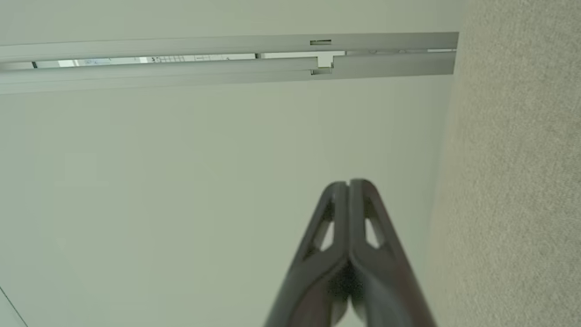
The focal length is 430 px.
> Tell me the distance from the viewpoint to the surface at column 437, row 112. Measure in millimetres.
753 millimetres
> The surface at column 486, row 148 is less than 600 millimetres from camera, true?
yep
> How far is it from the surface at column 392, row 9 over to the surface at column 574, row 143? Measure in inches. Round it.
20 inches
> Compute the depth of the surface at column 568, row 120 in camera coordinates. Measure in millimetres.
200 millimetres
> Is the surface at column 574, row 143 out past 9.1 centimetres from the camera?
yep
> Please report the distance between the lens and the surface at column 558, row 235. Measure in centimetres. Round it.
21 centimetres
